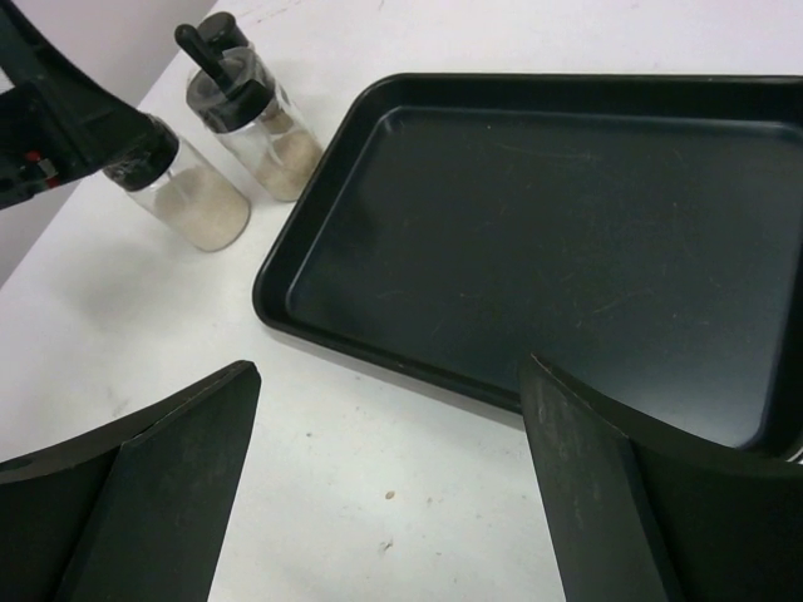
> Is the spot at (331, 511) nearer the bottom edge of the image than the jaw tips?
Yes.
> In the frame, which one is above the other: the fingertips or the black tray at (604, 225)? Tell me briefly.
The black tray at (604, 225) appears above the fingertips in the frame.
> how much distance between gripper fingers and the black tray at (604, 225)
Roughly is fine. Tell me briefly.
My estimate: 0.22m.
